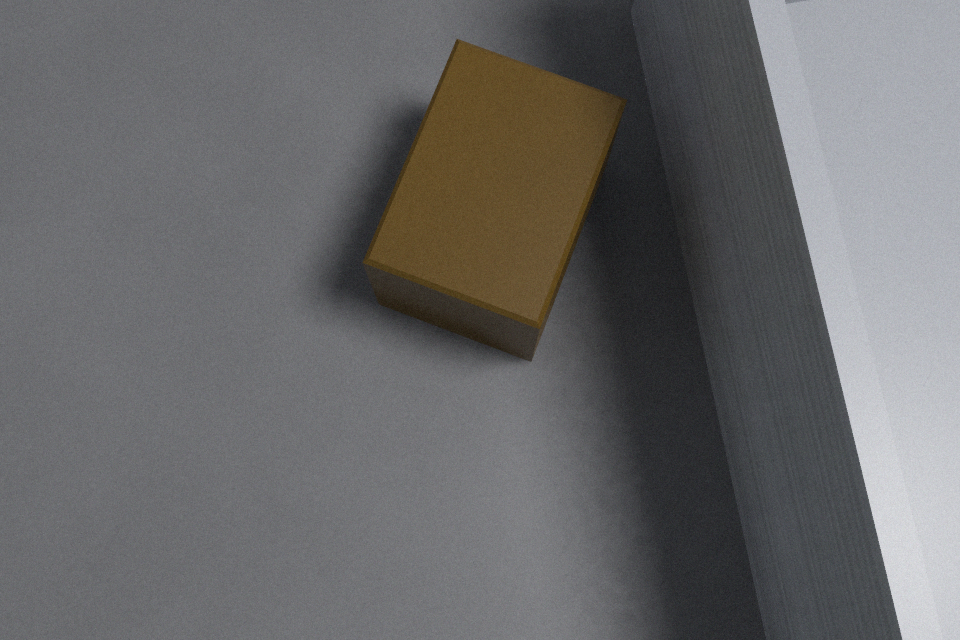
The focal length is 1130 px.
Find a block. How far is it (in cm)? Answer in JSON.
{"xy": [492, 199], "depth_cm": 20.0}
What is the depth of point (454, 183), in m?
0.200
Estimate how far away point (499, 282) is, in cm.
19.6
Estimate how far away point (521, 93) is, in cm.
20.4
